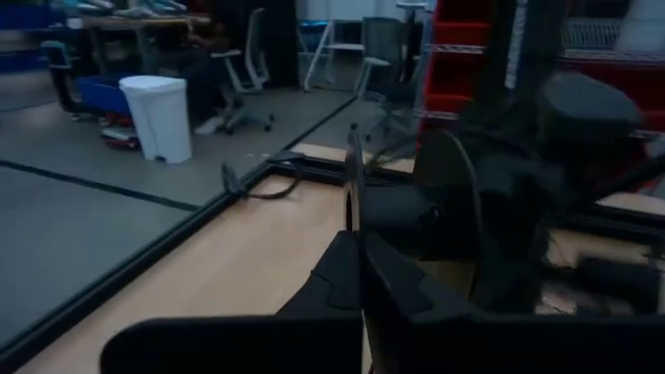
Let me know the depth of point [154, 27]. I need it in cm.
320.1

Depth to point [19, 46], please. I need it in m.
4.106

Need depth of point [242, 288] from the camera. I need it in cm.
41.7

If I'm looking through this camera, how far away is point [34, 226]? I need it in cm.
194.0

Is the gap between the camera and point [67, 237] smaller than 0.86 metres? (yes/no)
no

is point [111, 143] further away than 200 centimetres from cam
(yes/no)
yes

